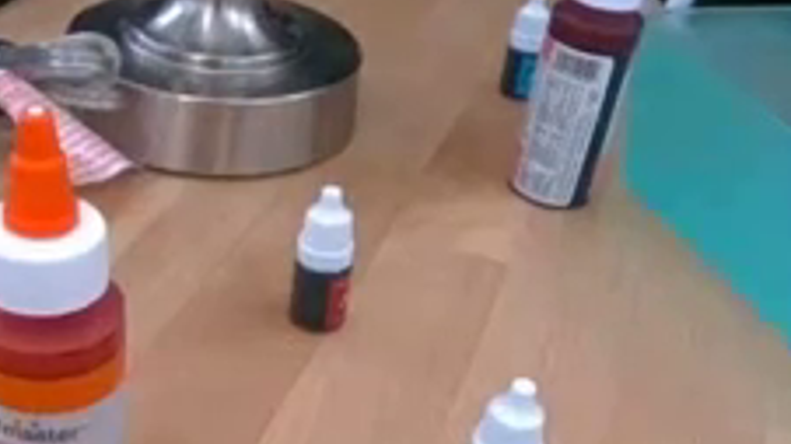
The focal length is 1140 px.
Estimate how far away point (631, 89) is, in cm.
46.8
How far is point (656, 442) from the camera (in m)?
0.35
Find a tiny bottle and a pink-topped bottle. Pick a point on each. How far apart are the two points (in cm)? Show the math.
Tiny bottle: pixel (330, 225), depth ≈ 35.8 cm
Pink-topped bottle: pixel (593, 36), depth ≈ 41.2 cm
Difference in the image plane ≈ 12.4 cm
Depth difference = 41.2 - 35.8 = 5.4 cm
Straight-line distance = sqrt(difference in the image plane^2 + depth difference^2) = sqrt(12.4^2 + 5.4^2) = 13.5 cm
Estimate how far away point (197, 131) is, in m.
0.45
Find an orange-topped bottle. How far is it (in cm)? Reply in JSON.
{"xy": [40, 298], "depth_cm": 23.3}
